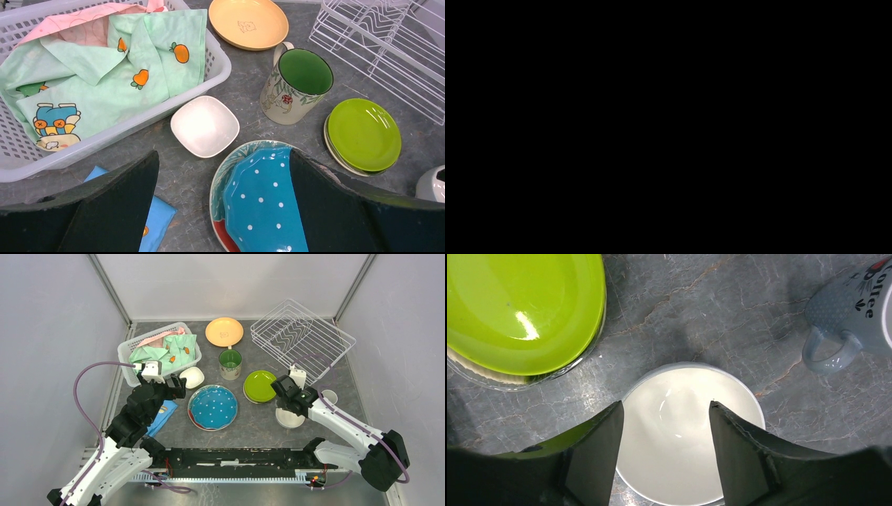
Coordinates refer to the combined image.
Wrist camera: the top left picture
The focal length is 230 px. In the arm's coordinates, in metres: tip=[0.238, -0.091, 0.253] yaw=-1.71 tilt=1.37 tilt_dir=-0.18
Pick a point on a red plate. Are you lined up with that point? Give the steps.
Red plate: at (226, 236)
Where the gripper would land, going straight down: (199, 208)
Offset right in the image ≈ 0.039 m
Offset up in the image ≈ -0.042 m
Image right, in the arm's axes = (cos(yaw), sin(yaw)) = (cos(-1.71), sin(-1.71)) = (-0.139, -0.990)
Image up, in the arm's axes = (-sin(yaw), cos(yaw)) = (0.990, -0.139)
Move = offset right · image right + offset up · image up = 0.039 · (-0.139, -0.990) + (-0.042) · (0.990, -0.139) = (-0.047, -0.033) m
New position = tip + move = (0.238, -0.091) + (-0.047, -0.033) = (0.191, -0.124) m
Distance to move = √((-0.047)² + (-0.033)²) = 0.057 m
Lined up (within 0.02 m)? 0.057 ≥ 0.02, so no
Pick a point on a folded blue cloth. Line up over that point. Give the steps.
Folded blue cloth: at (157, 215)
Where the gripper would land, going straight down: (199, 208)
Offset right in the image ≈ -0.062 m
Offset up in the image ≈ -0.014 m
Image right, in the arm's axes = (cos(yaw), sin(yaw)) = (cos(-1.71), sin(-1.71)) = (-0.139, -0.990)
Image up, in the arm's axes = (-sin(yaw), cos(yaw)) = (0.990, -0.139)
Move = offset right · image right + offset up · image up = -0.062 · (-0.139, -0.990) + (-0.014) · (0.990, -0.139) = (-0.005, 0.063) m
New position = tip + move = (0.238, -0.091) + (-0.005, 0.063) = (0.233, -0.028) m
Distance to move = √((-0.005)² + 0.063²) = 0.063 m
Lined up to begin with (within 0.02 m)? 0.063 ≥ 0.02, so no
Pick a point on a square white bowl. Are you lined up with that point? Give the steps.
Square white bowl: at (205, 126)
Where the gripper would land, going straight down: (199, 208)
Offset right in the image ≈ 0.003 m
Offset up in the image ≈ 0.137 m
Image right, in the arm's axes = (cos(yaw), sin(yaw)) = (cos(-1.71), sin(-1.71)) = (-0.139, -0.990)
Image up, in the arm's axes = (-sin(yaw), cos(yaw)) = (0.990, -0.139)
Move = offset right · image right + offset up · image up = 0.003 · (-0.139, -0.990) + 0.137 · (0.990, -0.139) = (0.135, -0.022) m
New position = tip + move = (0.238, -0.091) + (0.135, -0.022) = (0.373, -0.113) m
Distance to move = √(0.135² + (-0.022)²) = 0.137 m
Lined up (within 0.02 m)? 0.137 ≥ 0.02, so no
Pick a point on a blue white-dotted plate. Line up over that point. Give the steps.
Blue white-dotted plate: at (273, 199)
Where the gripper would land, going straight down: (199, 208)
Offset right in the image ≈ 0.116 m
Offset up in the image ≈ 0.011 m
Image right, in the arm's axes = (cos(yaw), sin(yaw)) = (cos(-1.71), sin(-1.71)) = (-0.139, -0.990)
Image up, in the arm's axes = (-sin(yaw), cos(yaw)) = (0.990, -0.139)
Move = offset right · image right + offset up · image up = 0.116 · (-0.139, -0.990) + 0.011 · (0.990, -0.139) = (-0.005, -0.116) m
New position = tip + move = (0.238, -0.091) + (-0.005, -0.116) = (0.233, -0.207) m
Distance to move = √((-0.005)² + (-0.116)²) = 0.116 m
Lined up to begin with (within 0.02 m)? 0.116 ≥ 0.02, so no
